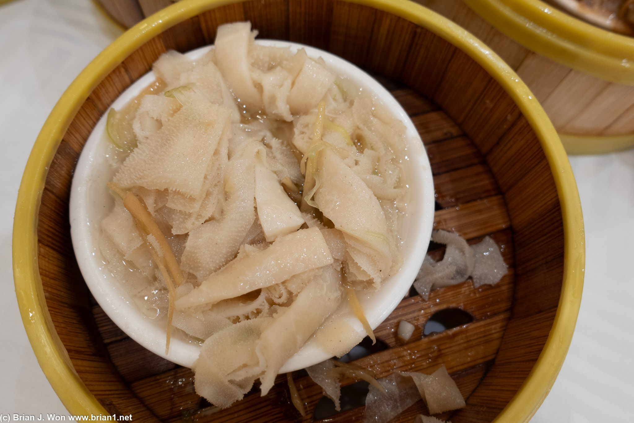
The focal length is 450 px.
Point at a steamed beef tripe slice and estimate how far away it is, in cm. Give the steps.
Location: (262, 268)
Opposite edges: (175, 305), (325, 241)
Apparent size = sqrt((325 - 175)^2 + (305 - 241)^2) = 163 px
Physical size ≈ 5.1 cm
Depth = focal length * physical size / apparent size = 450 * 5.1 / 163 = 14.1 cm
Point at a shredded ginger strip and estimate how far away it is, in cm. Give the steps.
Location: (156, 250)
Opposite edges: (115, 184), (168, 350)
Apparent size = sqrt((168 - 115)^2 + (350 - 184)^2) = 174 px
Physical size ≈ 5.9 cm
Depth = focal length * physical size / apparent size = 450 * 5.9 / 174 = 15.3 cm
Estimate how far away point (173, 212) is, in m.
0.152
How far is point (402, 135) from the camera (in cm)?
17.7
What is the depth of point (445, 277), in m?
0.185
